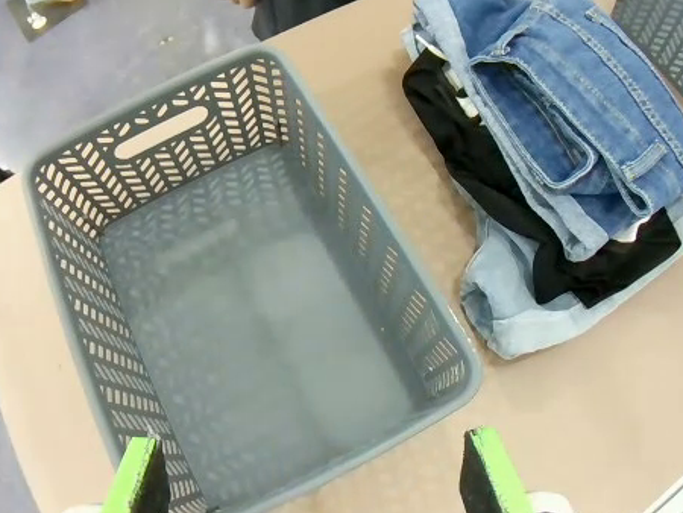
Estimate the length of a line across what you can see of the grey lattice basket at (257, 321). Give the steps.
Actual size ≈ 22.1 cm
Opposite edges: (83, 378), (380, 205)
Size in the image = √((380 - 83)² + (378 - 205)²) = 344 px
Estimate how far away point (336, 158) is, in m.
0.380
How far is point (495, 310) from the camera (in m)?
0.398
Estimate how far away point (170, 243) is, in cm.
48.6
